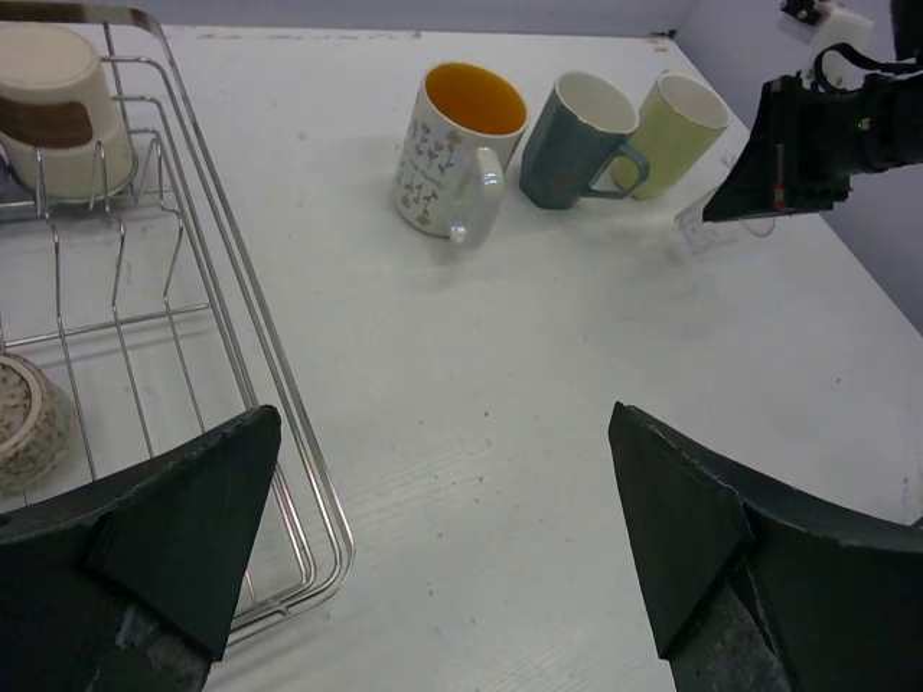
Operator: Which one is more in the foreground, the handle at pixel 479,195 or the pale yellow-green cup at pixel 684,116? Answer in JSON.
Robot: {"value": "handle"}
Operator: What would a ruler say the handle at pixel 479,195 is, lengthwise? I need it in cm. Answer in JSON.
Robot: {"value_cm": 8.1}
